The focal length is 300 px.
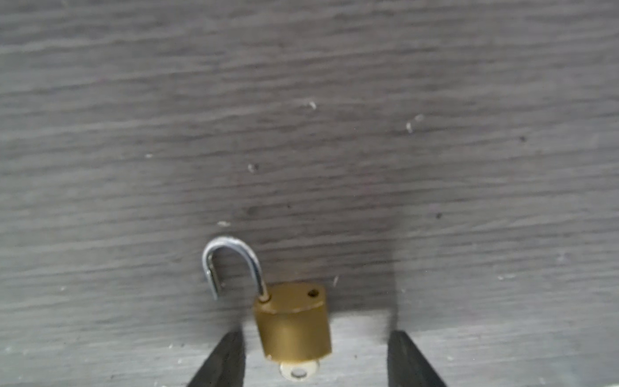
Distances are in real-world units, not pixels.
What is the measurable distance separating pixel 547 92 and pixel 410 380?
73mm

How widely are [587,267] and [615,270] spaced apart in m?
0.010

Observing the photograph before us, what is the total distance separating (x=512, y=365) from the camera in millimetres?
109

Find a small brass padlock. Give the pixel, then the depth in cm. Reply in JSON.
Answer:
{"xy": [293, 327], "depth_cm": 8.5}

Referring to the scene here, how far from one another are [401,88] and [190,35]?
0.158 ft

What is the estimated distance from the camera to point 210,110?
69 mm

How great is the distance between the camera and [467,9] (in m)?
0.062

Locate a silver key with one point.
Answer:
(298, 371)

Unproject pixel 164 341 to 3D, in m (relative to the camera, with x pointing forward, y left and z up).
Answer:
(0.099, 0.047, -0.045)

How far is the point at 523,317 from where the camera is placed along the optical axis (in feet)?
0.326

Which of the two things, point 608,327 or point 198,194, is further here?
point 608,327

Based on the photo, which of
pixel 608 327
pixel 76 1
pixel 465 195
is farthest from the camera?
pixel 608 327

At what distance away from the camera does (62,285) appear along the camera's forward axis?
8.8 cm

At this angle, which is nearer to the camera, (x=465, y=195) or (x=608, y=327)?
(x=465, y=195)

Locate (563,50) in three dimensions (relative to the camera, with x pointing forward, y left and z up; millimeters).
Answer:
(66, -58, 31)

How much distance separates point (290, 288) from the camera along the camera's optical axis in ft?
0.293

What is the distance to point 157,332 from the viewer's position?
0.317 ft

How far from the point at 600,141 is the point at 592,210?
20 millimetres

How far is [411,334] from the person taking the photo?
0.101m
